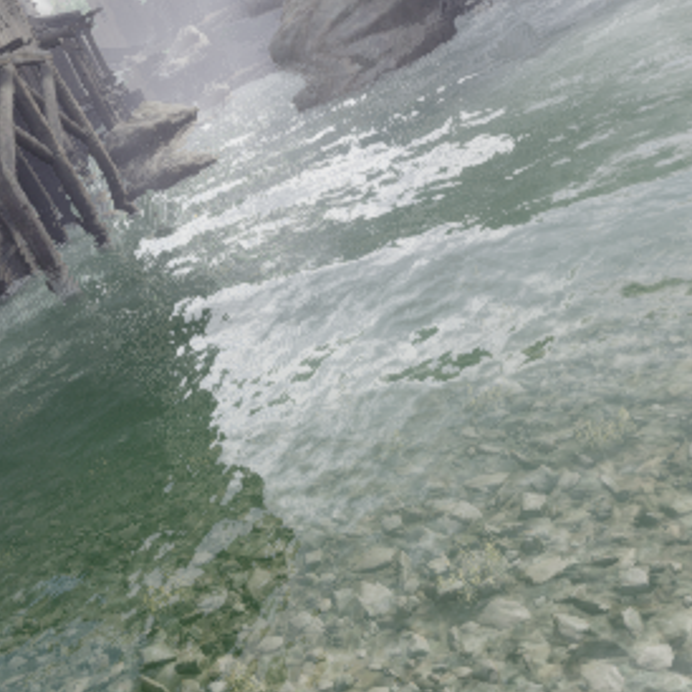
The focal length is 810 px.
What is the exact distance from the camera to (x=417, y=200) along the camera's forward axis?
11.9 meters

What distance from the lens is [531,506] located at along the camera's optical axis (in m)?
4.79

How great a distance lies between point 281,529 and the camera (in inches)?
216

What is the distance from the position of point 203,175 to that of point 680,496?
19732mm

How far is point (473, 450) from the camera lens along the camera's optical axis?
5.55 m

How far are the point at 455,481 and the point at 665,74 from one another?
919 cm

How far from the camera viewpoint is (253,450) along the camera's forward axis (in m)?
6.63

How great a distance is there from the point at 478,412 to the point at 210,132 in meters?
27.1

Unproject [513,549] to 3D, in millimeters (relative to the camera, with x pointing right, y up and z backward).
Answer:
(902, -1133, -4477)

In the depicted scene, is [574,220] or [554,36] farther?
[554,36]

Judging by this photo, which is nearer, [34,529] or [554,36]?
[34,529]

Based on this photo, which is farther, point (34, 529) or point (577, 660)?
point (34, 529)

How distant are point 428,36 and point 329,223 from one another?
1757 cm

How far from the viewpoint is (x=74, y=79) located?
48.5m

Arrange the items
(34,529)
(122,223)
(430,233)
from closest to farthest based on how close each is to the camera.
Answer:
(34,529) → (430,233) → (122,223)

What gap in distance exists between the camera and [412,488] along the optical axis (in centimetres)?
538

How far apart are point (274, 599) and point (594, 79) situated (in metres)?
11.2

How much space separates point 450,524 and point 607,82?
34.4 feet

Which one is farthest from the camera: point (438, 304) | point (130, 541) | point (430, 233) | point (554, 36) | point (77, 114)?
point (77, 114)

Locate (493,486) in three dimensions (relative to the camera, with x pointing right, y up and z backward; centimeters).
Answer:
(88, -88, -501)

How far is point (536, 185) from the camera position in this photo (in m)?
10.3

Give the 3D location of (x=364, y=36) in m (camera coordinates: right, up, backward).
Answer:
(0.46, 10.48, -29.24)

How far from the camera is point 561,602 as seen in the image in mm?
4019
